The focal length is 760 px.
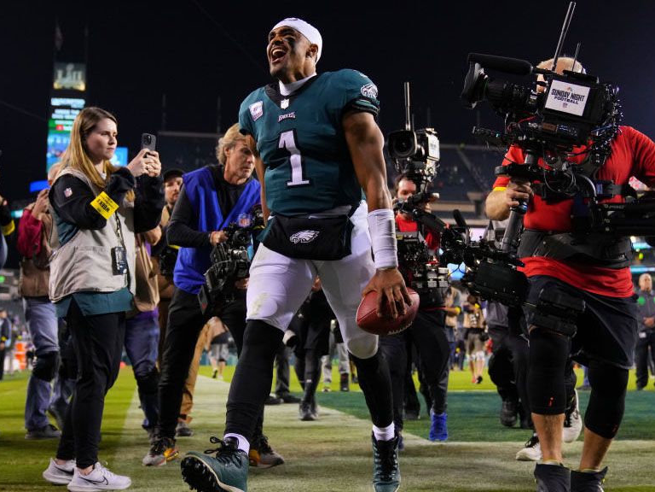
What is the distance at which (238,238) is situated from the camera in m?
4.90

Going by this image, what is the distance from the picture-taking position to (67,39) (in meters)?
75.5

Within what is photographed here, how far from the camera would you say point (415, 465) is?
16.9ft

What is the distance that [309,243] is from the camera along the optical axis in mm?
3296

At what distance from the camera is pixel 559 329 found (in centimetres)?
367

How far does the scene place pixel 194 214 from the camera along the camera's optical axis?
5.49 meters

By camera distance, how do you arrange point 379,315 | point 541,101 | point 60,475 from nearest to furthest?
point 379,315
point 541,101
point 60,475

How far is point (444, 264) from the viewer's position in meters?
5.38

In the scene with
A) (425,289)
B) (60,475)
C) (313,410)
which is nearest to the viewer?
(60,475)

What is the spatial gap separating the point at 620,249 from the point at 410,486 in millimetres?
1753

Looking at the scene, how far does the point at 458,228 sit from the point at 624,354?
131cm

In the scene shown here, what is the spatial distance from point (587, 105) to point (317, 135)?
132 cm

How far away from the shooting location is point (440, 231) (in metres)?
5.01

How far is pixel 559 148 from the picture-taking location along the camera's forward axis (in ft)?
12.3

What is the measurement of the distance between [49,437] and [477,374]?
12.6 meters

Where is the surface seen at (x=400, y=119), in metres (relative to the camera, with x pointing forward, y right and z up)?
(51.65, 4.97, 8.63)

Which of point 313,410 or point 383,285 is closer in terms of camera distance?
point 383,285

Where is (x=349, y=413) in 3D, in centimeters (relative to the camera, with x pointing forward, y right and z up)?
(936, 27, -207)

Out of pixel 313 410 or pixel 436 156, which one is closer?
pixel 436 156

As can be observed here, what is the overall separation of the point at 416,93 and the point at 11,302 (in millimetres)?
47786

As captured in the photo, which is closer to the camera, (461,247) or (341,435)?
(461,247)

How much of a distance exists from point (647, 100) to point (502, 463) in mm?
45536

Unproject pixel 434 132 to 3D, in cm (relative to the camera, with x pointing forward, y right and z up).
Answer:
(520, 74, 78)
